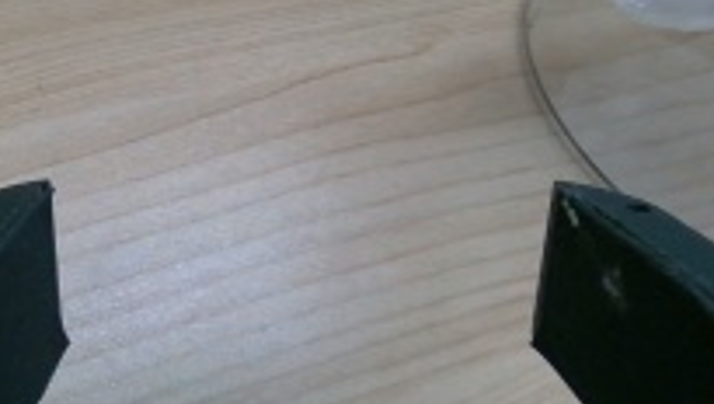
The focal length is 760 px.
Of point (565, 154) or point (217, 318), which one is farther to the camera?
point (565, 154)

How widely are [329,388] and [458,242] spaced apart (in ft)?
0.160

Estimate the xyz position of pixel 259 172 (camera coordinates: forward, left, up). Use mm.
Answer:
(169, 22, 7)

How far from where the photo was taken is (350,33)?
0.668 ft

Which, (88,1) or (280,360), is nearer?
(280,360)

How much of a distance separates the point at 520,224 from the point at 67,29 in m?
0.117

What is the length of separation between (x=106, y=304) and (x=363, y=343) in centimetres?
5.1

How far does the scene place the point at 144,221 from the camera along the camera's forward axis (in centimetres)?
15.2

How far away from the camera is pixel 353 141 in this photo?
18.2cm

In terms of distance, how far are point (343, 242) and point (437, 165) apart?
1.38 inches

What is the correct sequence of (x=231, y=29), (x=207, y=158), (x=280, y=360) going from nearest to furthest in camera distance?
(x=280, y=360) → (x=207, y=158) → (x=231, y=29)

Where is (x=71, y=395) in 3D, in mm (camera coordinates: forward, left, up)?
(128, 51, -34)

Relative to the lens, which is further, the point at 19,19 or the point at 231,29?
the point at 231,29

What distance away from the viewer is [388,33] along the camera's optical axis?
20.8cm

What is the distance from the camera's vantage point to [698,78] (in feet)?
0.783

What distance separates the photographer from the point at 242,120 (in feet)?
0.575

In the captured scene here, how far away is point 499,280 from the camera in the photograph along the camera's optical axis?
0.173 m

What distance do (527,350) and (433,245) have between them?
0.029 meters

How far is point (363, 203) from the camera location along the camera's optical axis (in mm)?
173

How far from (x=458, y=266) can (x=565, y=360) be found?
0.075 meters

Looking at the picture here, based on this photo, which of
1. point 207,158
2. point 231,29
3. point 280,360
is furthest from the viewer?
point 231,29

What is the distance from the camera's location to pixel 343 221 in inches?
6.63

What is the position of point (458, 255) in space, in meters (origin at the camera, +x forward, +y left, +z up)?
(0.173, -0.021, -0.012)
